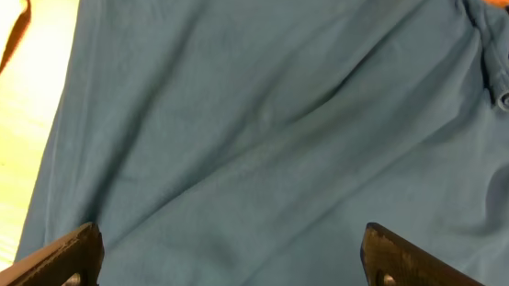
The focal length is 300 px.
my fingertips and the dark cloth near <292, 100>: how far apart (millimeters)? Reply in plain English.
The fingertips are 210 millimeters from the dark cloth near <292, 100>.
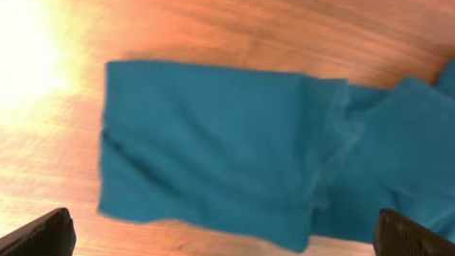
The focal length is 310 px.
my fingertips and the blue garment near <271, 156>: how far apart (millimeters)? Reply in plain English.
The fingertips are 217 millimeters from the blue garment near <271, 156>.
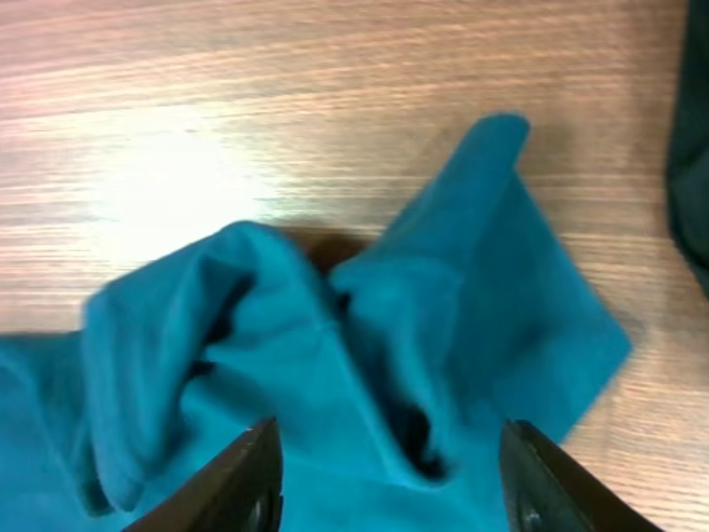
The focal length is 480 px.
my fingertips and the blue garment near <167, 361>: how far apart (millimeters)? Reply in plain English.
The fingertips are 176 millimeters from the blue garment near <167, 361>.
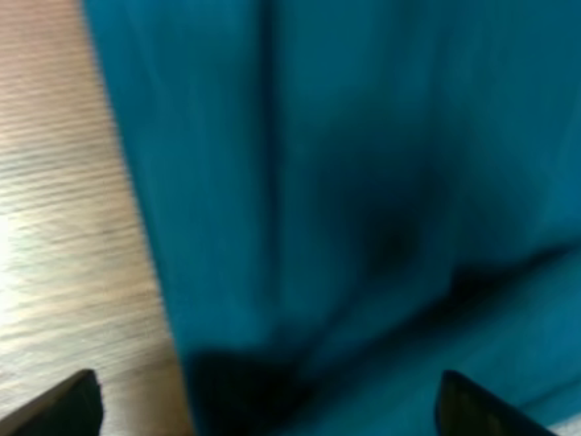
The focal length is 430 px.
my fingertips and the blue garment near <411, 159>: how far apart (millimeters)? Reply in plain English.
The fingertips are 100 millimeters from the blue garment near <411, 159>.
